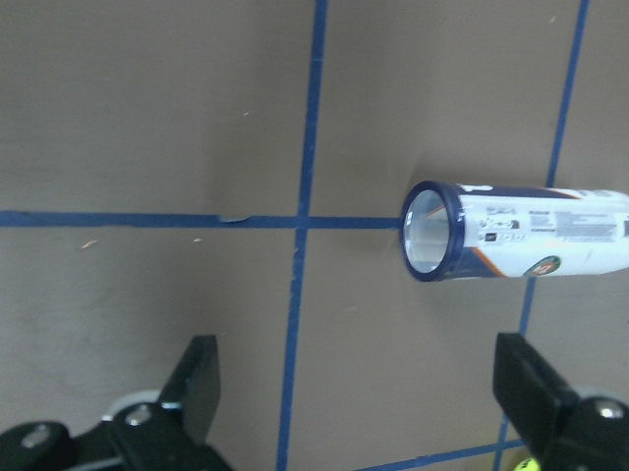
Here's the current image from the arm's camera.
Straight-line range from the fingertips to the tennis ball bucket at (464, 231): 188 mm.
